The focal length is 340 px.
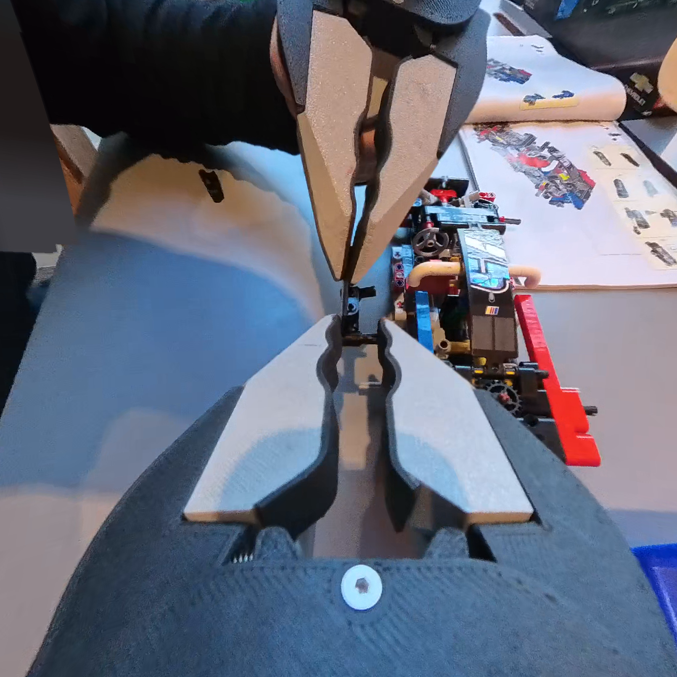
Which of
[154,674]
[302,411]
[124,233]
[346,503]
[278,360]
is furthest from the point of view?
[124,233]

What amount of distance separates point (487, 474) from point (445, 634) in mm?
33

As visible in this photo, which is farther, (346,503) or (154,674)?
(346,503)

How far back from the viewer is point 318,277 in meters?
0.277

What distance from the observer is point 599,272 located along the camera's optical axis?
0.268 meters

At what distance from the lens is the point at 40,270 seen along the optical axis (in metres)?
0.296

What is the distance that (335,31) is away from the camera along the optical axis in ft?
0.459

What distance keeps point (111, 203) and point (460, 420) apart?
0.374 m

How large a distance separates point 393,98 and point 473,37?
0.164 feet

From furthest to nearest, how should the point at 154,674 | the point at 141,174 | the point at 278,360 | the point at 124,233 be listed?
1. the point at 141,174
2. the point at 124,233
3. the point at 278,360
4. the point at 154,674

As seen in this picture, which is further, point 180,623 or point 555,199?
point 555,199

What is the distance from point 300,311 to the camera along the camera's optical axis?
0.258 meters

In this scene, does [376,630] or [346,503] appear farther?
[346,503]

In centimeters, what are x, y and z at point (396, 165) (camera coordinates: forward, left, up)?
(14.1, -2.5, 7.1)

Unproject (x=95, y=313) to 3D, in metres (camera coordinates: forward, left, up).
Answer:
(0.263, 0.176, 0.018)

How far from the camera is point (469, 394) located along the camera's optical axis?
9.0cm

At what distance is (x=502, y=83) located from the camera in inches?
15.91

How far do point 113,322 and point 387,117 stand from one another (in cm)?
23.0

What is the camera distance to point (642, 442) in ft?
0.633

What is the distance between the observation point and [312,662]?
41mm

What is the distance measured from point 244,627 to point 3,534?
22.1cm

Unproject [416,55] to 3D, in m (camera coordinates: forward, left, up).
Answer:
(0.153, -0.035, 0.124)
